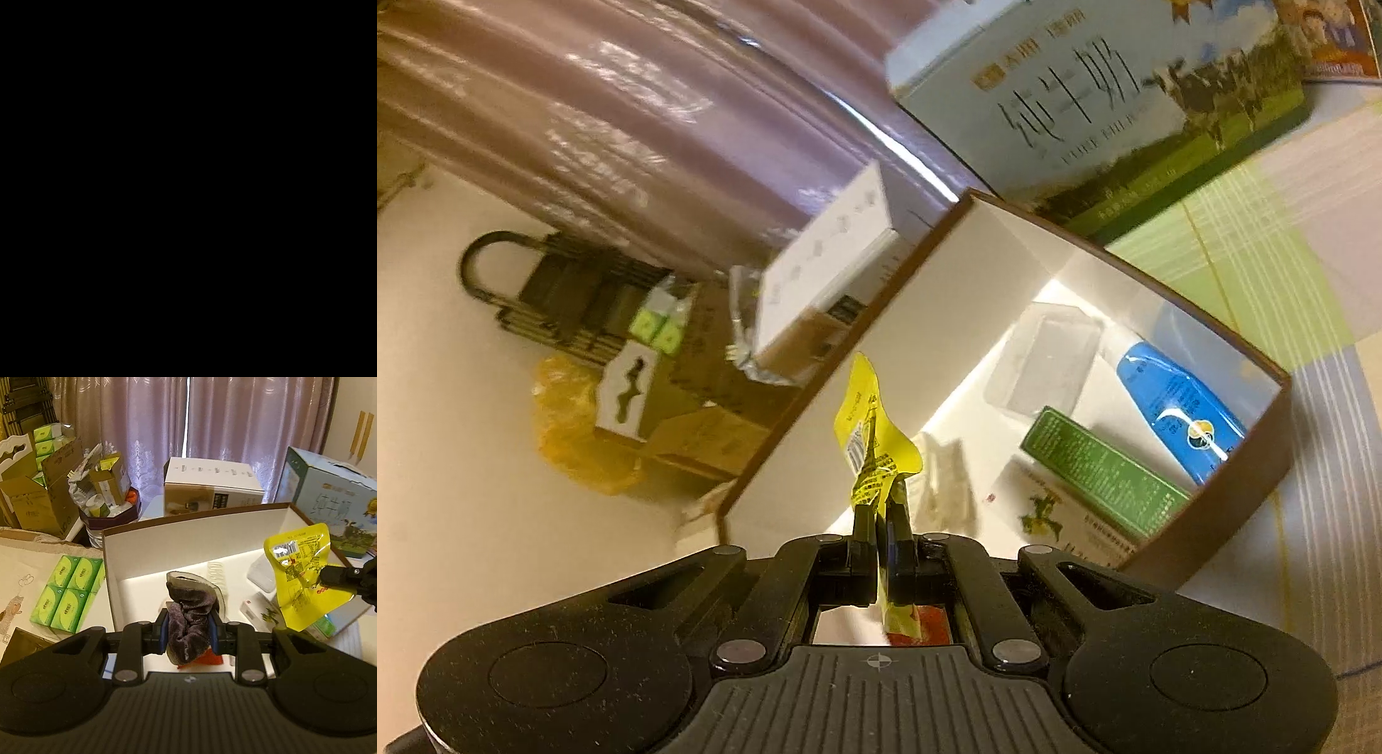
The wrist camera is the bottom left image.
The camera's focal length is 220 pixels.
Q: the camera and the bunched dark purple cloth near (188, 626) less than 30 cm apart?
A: Yes
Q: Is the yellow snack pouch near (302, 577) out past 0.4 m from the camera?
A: No
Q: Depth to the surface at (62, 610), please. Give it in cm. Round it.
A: 51 cm
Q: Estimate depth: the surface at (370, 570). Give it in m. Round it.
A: 0.12 m
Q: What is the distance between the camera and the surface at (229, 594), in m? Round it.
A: 0.37 m
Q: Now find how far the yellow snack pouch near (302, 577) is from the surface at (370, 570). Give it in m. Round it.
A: 0.08 m
